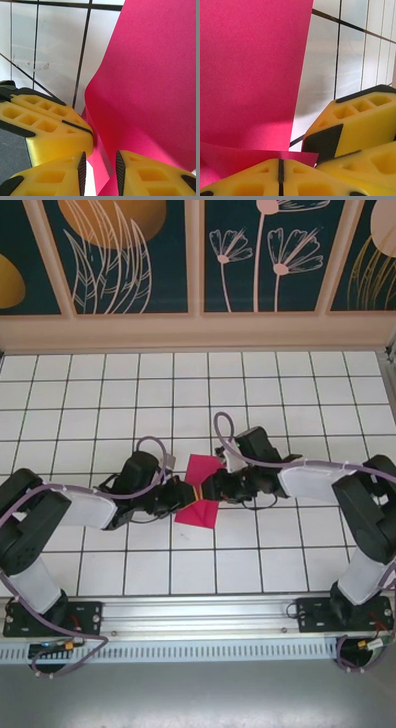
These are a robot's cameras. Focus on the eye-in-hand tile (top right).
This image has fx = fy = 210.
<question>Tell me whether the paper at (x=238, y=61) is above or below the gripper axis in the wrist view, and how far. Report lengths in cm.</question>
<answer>Approximately 4.1 cm up.</answer>
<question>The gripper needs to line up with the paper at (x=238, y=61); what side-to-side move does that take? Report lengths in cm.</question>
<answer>Around 2.2 cm left.</answer>
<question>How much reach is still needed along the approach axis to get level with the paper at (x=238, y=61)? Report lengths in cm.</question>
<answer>Roughly 3.2 cm ahead of the tips.</answer>
